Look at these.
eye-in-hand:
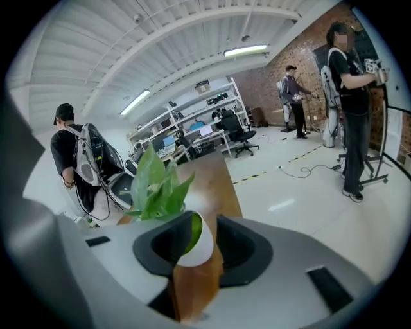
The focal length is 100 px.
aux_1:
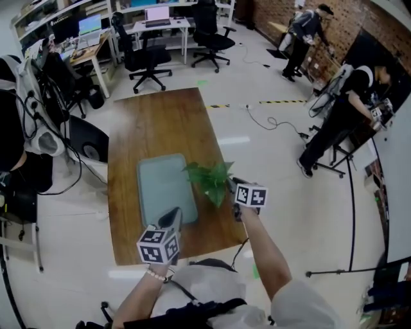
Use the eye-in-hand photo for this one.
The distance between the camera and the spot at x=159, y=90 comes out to 8.6 feet.
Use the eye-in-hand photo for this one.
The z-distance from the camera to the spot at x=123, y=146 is 8.8 feet.
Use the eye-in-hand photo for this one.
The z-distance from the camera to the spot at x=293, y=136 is 6.8 feet.
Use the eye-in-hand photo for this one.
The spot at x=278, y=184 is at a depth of 3.7 feet.
